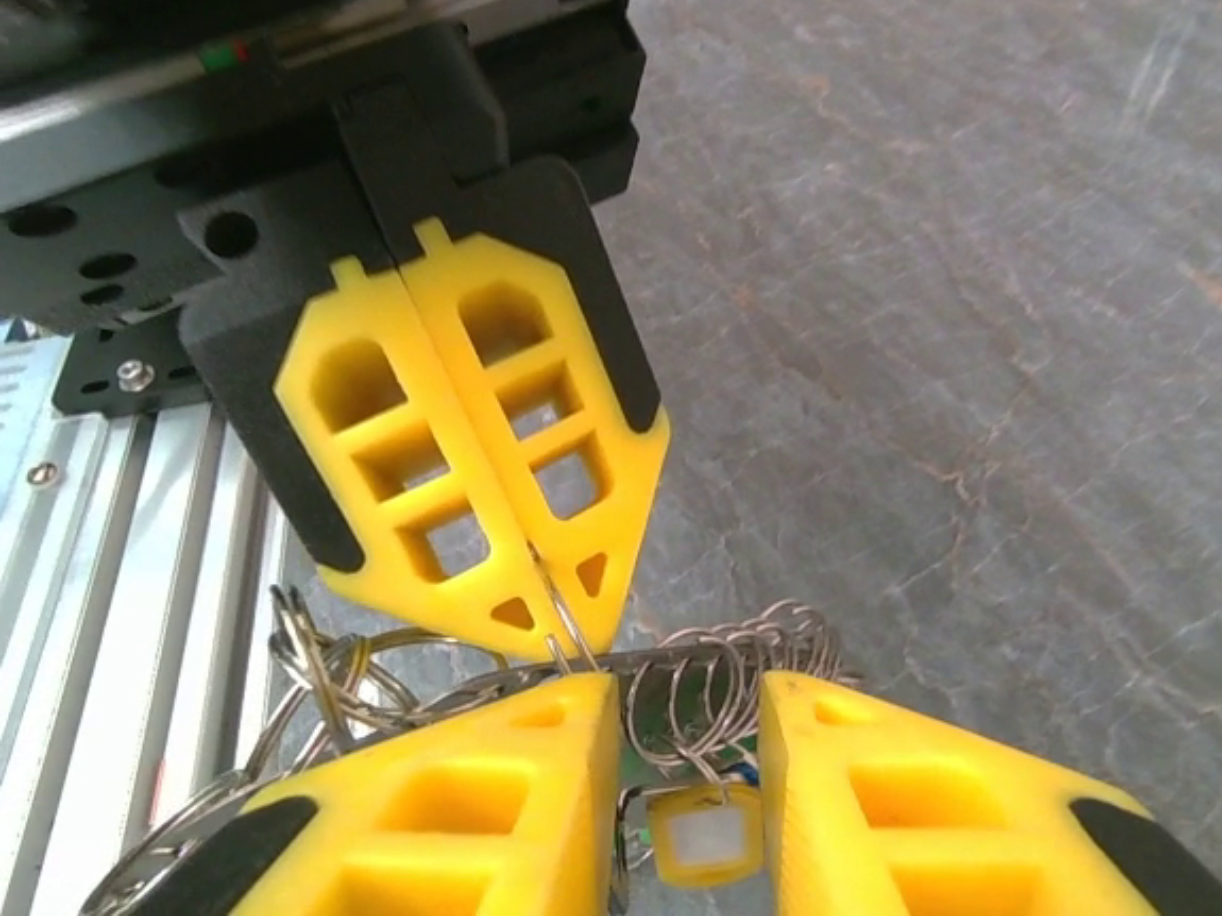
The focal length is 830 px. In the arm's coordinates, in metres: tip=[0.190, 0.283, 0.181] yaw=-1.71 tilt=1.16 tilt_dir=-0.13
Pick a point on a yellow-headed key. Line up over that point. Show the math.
Yellow-headed key: at (706, 836)
Going straight down, the gripper lands at: (702, 839)
Gap right in the image ≈ 0.001 m
Gap up in the image ≈ 0.001 m
Image right, in the arm's axes = (cos(yaw), sin(yaw)) = (cos(-1.71), sin(-1.71)) = (-0.139, -0.990)
Image up, in the arm's axes = (-sin(yaw), cos(yaw)) = (0.990, -0.139)
Move = gap right * image right + gap up * image up = 0.001 * (-0.139, -0.990) + 0.001 * (0.990, -0.139) = (0.001, -0.001) m
Goal = tip + move = (0.190, 0.283) + (0.001, -0.001) = (0.191, 0.282) m
Distance to move = sqrt(0.001^2 + (-0.001)^2) = 0.001 m
Lined up before moving (within 0.02 m)? 0.001 < 0.02, so yes
